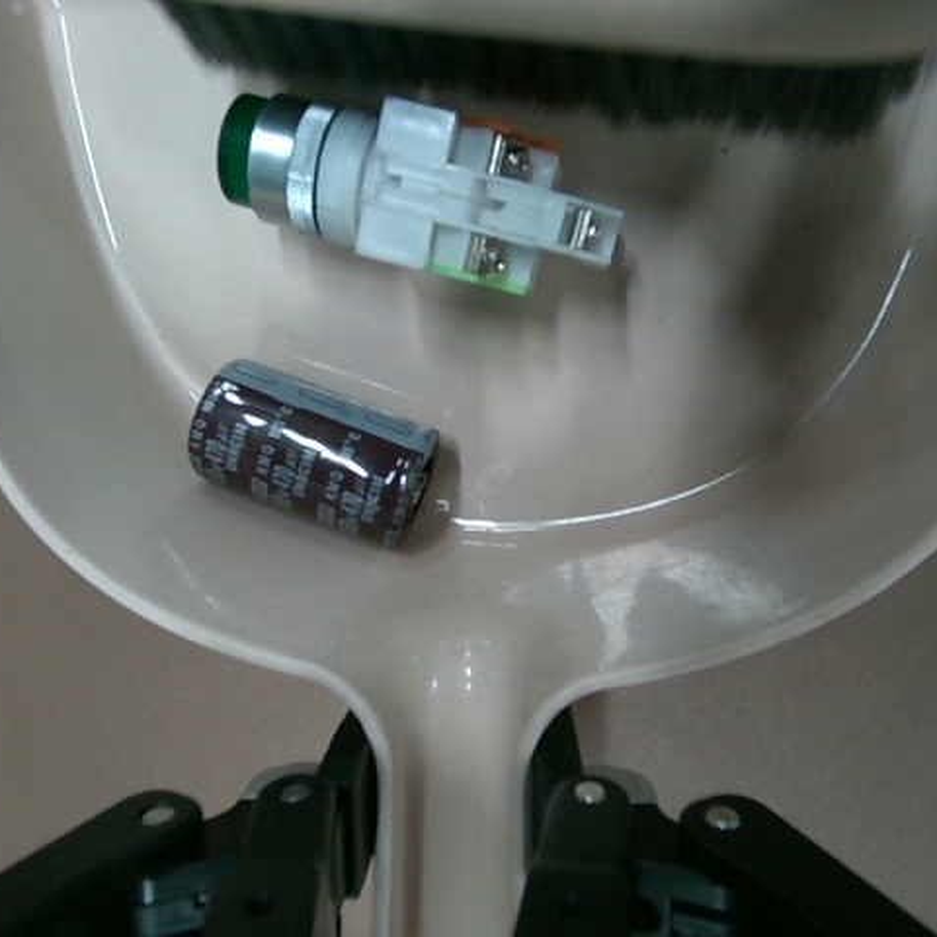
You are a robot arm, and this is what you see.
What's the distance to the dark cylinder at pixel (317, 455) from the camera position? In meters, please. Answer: I'd estimate 0.183 meters.
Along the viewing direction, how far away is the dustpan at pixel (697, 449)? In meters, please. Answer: The dustpan at pixel (697, 449) sits about 0.197 meters away.
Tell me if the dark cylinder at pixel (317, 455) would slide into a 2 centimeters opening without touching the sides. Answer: no
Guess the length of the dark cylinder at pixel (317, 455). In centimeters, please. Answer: 5.8 centimeters end to end.
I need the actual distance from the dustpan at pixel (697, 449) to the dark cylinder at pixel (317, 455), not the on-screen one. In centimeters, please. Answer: roughly 9.7 centimeters
